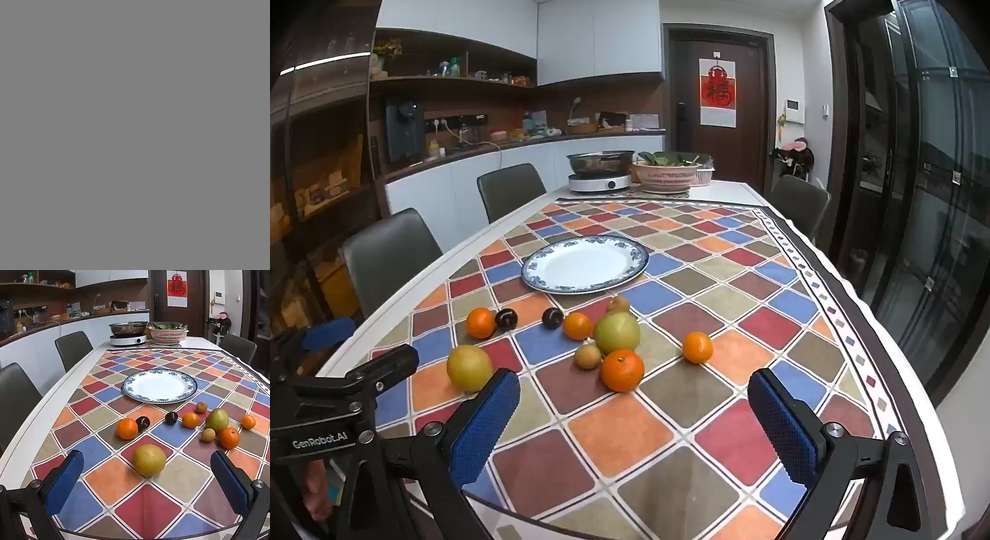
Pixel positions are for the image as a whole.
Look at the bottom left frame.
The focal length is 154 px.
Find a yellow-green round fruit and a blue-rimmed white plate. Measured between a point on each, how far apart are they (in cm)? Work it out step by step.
Yellow-green round fruit: pixel (149, 459), depth ≈ 20.1 cm
Blue-rimmed white plate: pixel (160, 385), depth ≈ 45.3 cm
Difference across the image ≈ 13.9 cm
Depth difference = 45.3 - 20.1 = 25.2 cm
Straight-line distance = √(difference across the image² + depth difference²) = √(13.9² + 25.2²) = 28.8 cm
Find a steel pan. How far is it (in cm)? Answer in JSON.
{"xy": [128, 333], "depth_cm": 88.5}
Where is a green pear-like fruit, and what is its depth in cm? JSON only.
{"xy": [216, 420], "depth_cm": 26.6}
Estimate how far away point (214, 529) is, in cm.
14.0
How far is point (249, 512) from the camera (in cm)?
4.6
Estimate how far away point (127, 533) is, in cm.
14.5
